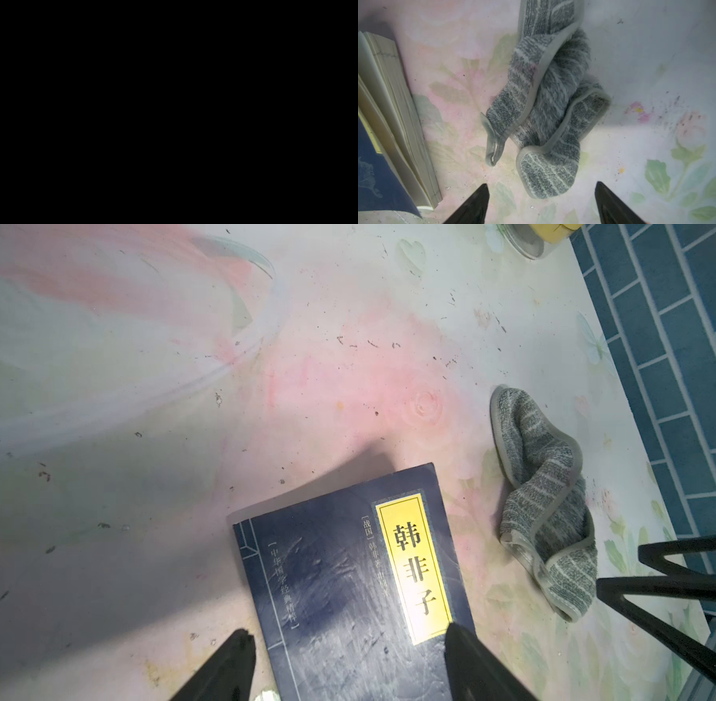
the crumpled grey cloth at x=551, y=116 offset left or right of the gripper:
right by 1.1 cm
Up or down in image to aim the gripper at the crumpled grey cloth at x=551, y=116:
up
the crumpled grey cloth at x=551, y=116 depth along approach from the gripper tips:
2.7 cm
